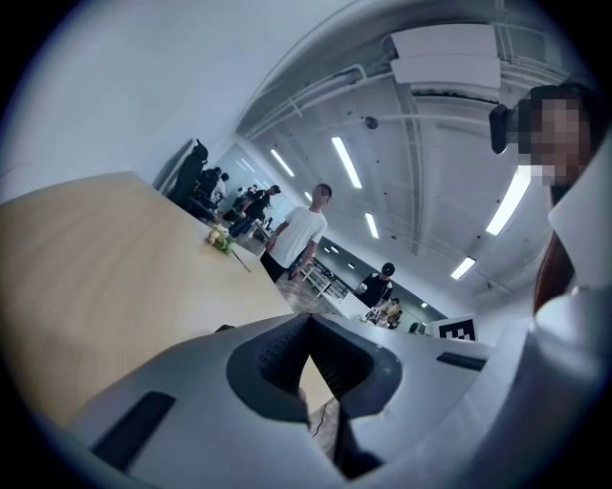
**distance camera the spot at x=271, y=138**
4389 mm

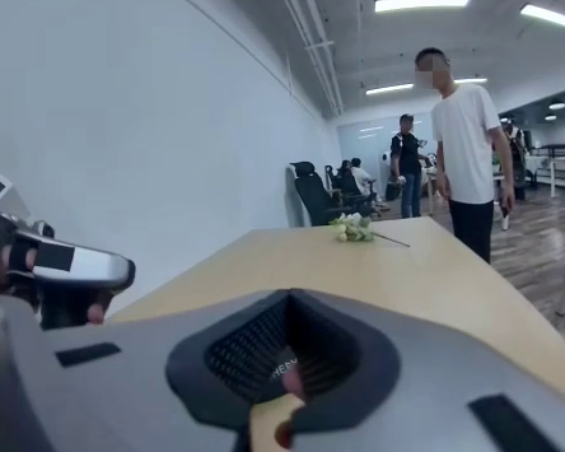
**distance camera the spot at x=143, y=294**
563 mm

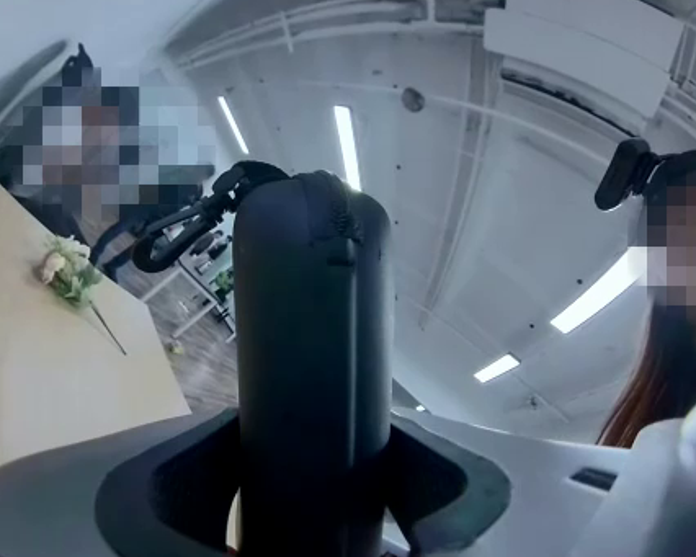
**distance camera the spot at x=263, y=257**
78 mm

